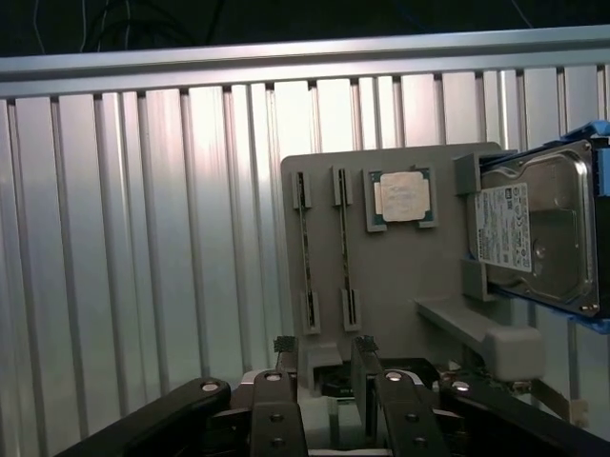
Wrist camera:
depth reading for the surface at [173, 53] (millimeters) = 345
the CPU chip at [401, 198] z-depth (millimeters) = 333
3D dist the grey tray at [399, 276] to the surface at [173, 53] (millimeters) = 294
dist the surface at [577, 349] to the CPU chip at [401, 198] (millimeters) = 235
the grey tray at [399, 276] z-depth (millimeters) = 348
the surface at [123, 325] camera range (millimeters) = 351
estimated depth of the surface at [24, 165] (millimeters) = 346
